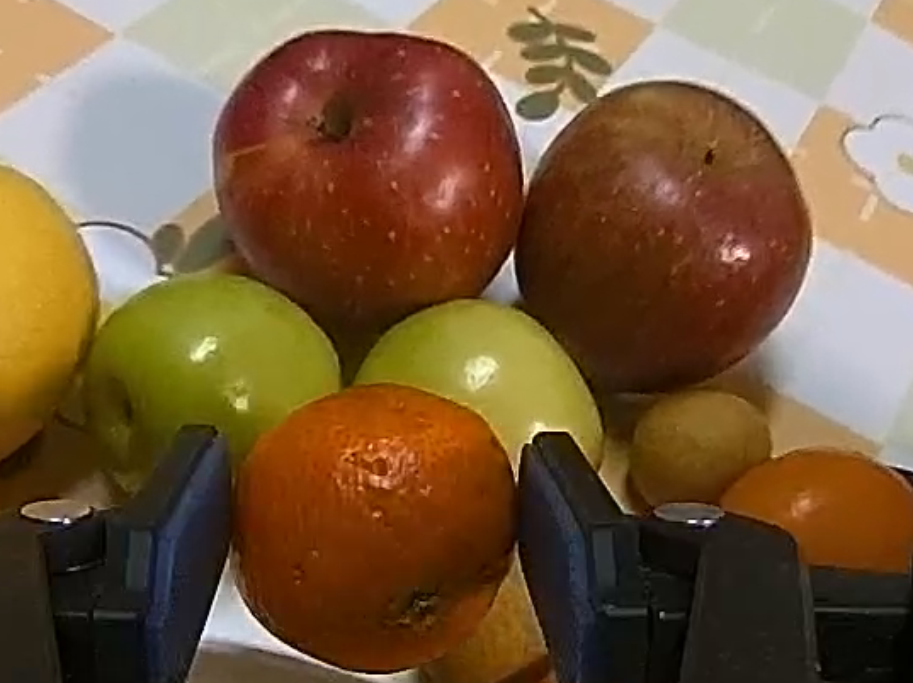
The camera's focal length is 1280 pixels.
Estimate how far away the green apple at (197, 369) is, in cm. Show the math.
Physical span ≈ 4.3 cm
Endpoints: (98, 443), (291, 301)
Span in pixels = √((291 - 98)² + (443 - 301)²) = 240 px
Distance from the camera = focal length × physical span / span in pixels = 1280 × 4.3 / 240 = 22.9 cm
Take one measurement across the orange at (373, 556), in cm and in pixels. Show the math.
Physical span ≈ 3.6 cm
Endpoints: (373, 386), (373, 671)
Span in pixels = 671 - 386 = 285 px
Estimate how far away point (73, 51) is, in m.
0.330
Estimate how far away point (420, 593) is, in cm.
14.4
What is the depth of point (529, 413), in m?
0.220
